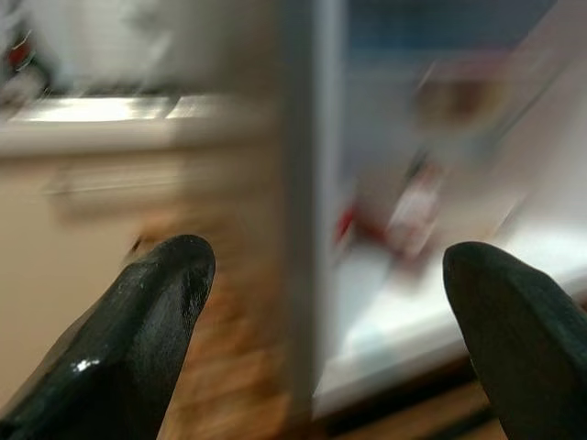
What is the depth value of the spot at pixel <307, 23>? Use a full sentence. The camera's distance to the spot at pixel <307, 23> comes out to 16.4 centimetres.
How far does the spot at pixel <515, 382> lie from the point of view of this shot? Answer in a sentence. In this image, the depth of the spot at pixel <515, 382> is roughly 7.2 centimetres.
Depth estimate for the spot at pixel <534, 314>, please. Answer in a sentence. In camera coordinates, the spot at pixel <534, 314> has a depth of 6.5 centimetres.
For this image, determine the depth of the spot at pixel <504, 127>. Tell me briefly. The depth of the spot at pixel <504, 127> is 47.2 centimetres.
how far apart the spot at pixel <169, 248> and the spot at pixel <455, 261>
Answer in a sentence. Measured in 3D, the distance from the spot at pixel <169, 248> to the spot at pixel <455, 261> is 7.0 centimetres.
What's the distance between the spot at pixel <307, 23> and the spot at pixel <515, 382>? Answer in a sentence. The straight-line distance between the spot at pixel <307, 23> and the spot at pixel <515, 382> is 15.6 centimetres.
